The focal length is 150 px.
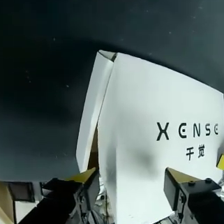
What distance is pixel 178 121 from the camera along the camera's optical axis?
133 mm

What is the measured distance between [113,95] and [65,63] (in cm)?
6.0

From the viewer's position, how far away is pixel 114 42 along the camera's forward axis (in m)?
0.136

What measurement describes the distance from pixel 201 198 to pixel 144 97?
0.087 meters

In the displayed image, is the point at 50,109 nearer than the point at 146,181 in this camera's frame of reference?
No

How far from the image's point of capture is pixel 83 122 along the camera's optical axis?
162 mm

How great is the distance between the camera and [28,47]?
110mm

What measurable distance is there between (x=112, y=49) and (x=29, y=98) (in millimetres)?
99

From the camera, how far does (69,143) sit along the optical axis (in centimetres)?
18.4

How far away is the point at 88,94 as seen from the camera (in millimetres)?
149

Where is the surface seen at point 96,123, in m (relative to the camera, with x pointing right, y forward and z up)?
(-0.014, 0.136, -0.010)

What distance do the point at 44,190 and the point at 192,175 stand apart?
154mm

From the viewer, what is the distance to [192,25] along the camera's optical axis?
148 mm

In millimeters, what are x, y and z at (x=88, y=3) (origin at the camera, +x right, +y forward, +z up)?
(-25, 106, 98)

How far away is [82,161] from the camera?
158 millimetres

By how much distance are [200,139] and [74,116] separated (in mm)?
151

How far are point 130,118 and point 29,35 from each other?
11.8 centimetres

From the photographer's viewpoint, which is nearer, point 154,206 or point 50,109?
point 154,206

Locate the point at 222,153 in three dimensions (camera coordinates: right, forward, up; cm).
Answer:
(15.8, 16.1, -6.0)

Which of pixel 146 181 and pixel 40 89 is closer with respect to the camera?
pixel 146 181

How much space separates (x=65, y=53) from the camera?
126mm
